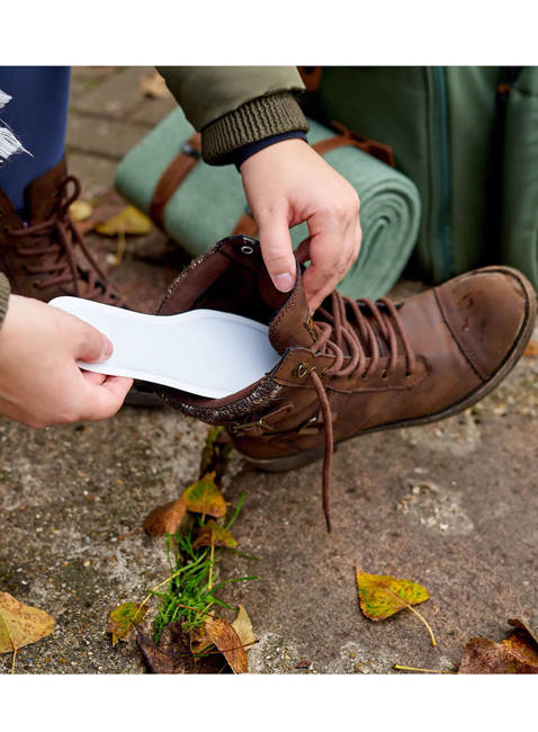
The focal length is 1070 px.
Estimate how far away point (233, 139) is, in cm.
87.9
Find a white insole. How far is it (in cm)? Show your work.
Pixel: (180, 347)
Edge pixels: (50, 304), (275, 363)
Size in pixels = sqrt((275 - 50)^2 + (363 - 304)^2) = 233 px
Real size: about 19.3 cm
Distance = focal length * real size / size in pixels = 1070 * 19.3 / 233 = 88.6 cm
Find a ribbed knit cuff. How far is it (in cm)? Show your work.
Pixel: (250, 126)
Edge pixels: (202, 148), (297, 105)
Size in pixels = sqrt((297 - 202)^2 + (148 - 105)^2) = 104 px
Real size: about 8.7 cm
Distance = focal length * real size / size in pixels = 1070 * 8.7 / 104 = 89.5 cm
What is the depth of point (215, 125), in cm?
89.7
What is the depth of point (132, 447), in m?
1.012
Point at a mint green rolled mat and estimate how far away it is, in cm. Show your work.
Pixel: (227, 203)
Edge pixels: (117, 169), (417, 232)
Size in pixels = sqrt((417 - 117)^2 + (232 - 169)^2) = 307 px
Real size: about 32.7 cm
Distance = focal length * real size / size in pixels = 1070 * 32.7 / 307 = 114.0 cm
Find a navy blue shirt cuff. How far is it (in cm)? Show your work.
Pixel: (263, 144)
Edge pixels: (231, 160), (302, 131)
Size in pixels = sqrt((302 - 231)^2 + (160 - 131)^2) = 77 px
Real size: about 6.4 cm
Distance = focal length * real size / size in pixels = 1070 * 6.4 / 77 = 88.9 cm
